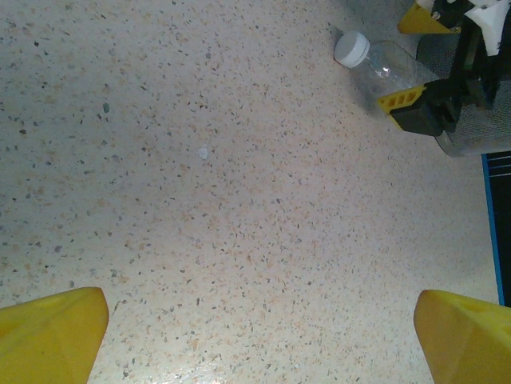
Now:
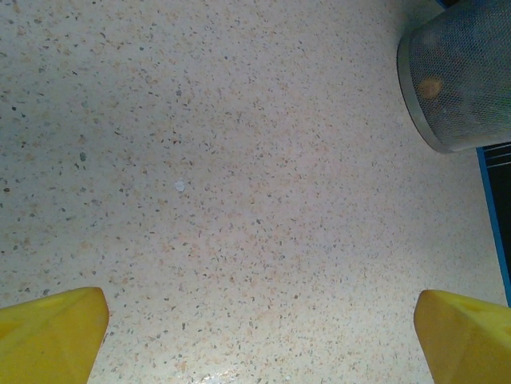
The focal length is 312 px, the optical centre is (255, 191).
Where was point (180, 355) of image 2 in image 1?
[192, 332]
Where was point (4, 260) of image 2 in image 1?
[14, 208]
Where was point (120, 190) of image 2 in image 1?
[143, 148]
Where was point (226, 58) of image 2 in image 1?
[257, 27]
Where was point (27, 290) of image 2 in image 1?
[38, 244]
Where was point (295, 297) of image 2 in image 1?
[309, 283]
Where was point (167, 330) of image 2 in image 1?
[181, 304]
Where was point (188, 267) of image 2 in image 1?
[207, 240]
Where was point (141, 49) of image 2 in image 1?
[173, 3]
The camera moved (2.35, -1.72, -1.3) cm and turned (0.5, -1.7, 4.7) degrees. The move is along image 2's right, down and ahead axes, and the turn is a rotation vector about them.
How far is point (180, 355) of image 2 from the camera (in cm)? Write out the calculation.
In image 1: (192, 332)
Lens distortion: small
Corrected for the turn = (192, 332) rotated by (-0.5, 1.7, -4.7) degrees = (213, 339)
Parallax in x = 213 − 180 = 33 px
Pixels from centre = 213 − 255 = -42 px
Depth = (focal length × move right − pixels from centre × move ahead) / parallax = (312 × 2.35 − (-42) × (-1.3)) / 33 = (733.2 − 54.6) / 33 = 678.6 / 33 = 20.6 cm
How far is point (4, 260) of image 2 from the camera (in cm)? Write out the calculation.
In image 1: (14, 208)
Lens distortion: small
Corrected for the turn = (14, 208) rotated by (-0.5, 1.7, -4.7) degrees = (31, 229)
Parallax in y = 229 − 260 = -31 px
Pixels from centre = 229 − 191 = 38 px
Depth = (focal length × move down − pixels from centre × move ahead) / parallax = (312 × (-1.72) − 38 × (-1.3)) / (-31) = (-536.64 − (-49.4)) / (-31) = -487.24 / (-31) = 15.7 cm
